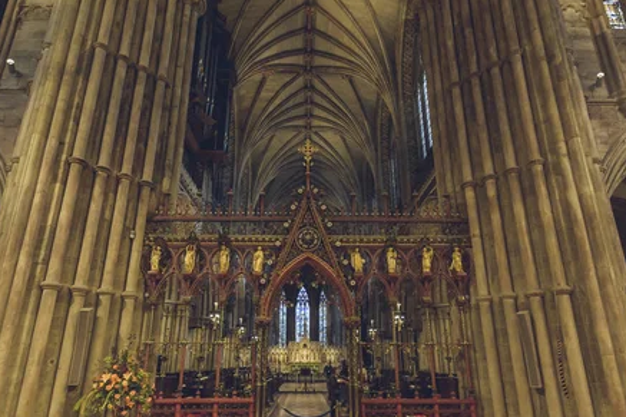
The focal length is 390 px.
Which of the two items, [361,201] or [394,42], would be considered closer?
[394,42]

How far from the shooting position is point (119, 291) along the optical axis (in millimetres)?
7774

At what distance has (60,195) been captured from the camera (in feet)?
24.3

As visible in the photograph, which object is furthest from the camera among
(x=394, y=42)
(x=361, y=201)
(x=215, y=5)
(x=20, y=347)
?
(x=361, y=201)

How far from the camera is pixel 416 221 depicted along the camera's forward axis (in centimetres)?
856

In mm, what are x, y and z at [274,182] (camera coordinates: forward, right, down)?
(37934, -3717, -2348)

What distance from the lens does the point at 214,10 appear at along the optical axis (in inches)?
701

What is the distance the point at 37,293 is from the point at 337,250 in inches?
221

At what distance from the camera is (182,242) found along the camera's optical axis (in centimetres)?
846

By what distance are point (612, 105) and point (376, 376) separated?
31.1 ft

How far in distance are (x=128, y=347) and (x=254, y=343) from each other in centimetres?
238

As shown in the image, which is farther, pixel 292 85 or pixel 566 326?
pixel 292 85

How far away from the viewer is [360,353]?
752cm

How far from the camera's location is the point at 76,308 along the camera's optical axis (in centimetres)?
692

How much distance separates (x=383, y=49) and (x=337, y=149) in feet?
41.5

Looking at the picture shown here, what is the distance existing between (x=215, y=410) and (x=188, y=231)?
4.03 m

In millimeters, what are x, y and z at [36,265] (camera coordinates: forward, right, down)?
(6796, -4839, 1016)

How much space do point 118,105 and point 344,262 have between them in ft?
19.6

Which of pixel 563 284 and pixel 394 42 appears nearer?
pixel 563 284

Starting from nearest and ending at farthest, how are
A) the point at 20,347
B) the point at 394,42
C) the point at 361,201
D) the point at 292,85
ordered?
the point at 20,347 → the point at 394,42 → the point at 292,85 → the point at 361,201

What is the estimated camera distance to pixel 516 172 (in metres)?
8.22

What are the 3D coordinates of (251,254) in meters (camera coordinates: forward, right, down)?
(8.60, -1.36, 1.03)

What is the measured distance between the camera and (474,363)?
26.2 ft
